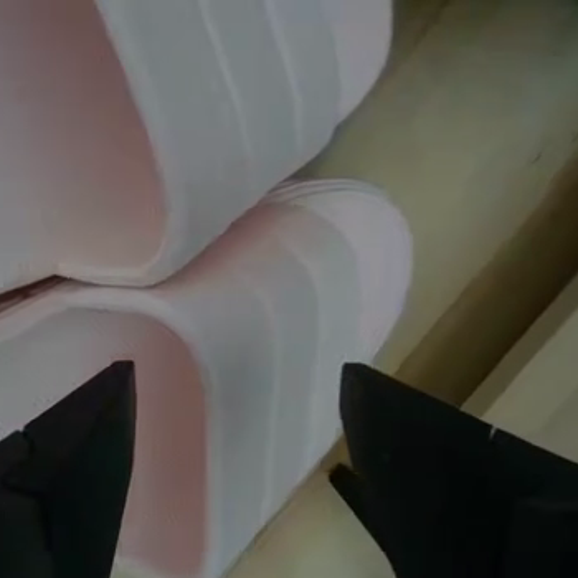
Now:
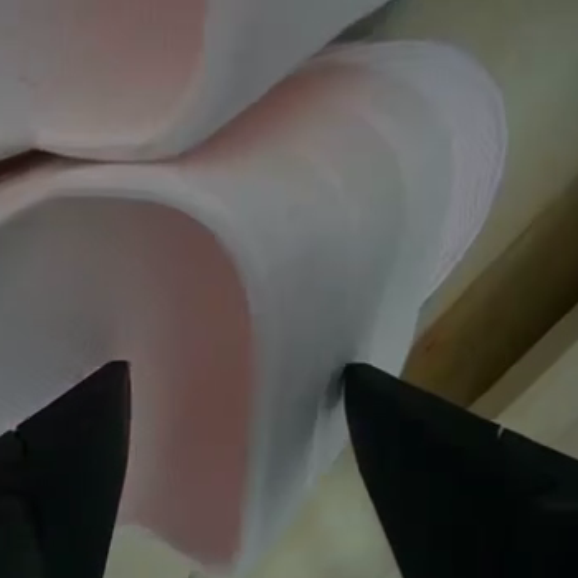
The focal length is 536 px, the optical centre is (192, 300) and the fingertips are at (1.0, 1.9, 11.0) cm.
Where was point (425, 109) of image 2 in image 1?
[337, 241]
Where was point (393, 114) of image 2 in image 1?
[313, 249]
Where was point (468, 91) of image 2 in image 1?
[371, 222]
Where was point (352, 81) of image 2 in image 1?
[285, 218]
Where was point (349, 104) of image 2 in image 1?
[282, 237]
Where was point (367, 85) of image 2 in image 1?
[296, 220]
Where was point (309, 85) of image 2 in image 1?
[252, 223]
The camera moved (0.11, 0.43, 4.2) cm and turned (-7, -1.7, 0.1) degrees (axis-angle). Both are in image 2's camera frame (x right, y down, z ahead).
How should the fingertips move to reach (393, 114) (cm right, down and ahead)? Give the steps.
Match in image 1: (313, 249)
Lens distortion: small
With the camera's turn undone = (313, 249) rotated by (7, 1.7, -0.1) degrees = (332, 181)
Shift in y = 181 - 114 = 67 px
Pixels from centre = 181 - 300 = -119 px
Depth = (focal length * move down - pixels from centre * move ahead) / shift = (536 * 0.43 - (-119) * 4.2) / 67 = (230.48 - (-499.8)) / 67 = 730.28 / 67 = 10.9 cm
Right of the camera = (x - centre x) * depth / focal length = (393 - 192) * 10.9 / 536 = 4.1 cm
Down from the camera = (y - centre y) * depth / focal length = (114 - 300) * 10.9 / 536 = -3.8 cm
From the fingertips = (right, down, depth) - fingertips = (4.1, -3.8, 10.9) - (1.0, 1.9, 11.0) = (3.1, -5.7, -0.1) cm
Would the fingertips close on that exact spot? no
